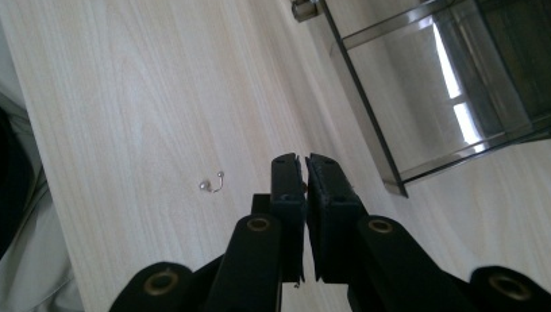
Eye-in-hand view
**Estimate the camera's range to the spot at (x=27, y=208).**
around 25.7 cm

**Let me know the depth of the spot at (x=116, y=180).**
around 17.9 cm

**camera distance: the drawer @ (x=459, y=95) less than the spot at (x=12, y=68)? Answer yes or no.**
yes

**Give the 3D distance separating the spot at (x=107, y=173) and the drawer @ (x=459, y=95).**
around 22.6 cm

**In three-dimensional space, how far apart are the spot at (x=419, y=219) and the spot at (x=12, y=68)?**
around 34.2 cm

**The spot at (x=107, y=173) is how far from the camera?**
around 17.9 cm

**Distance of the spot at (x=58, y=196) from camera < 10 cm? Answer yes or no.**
no

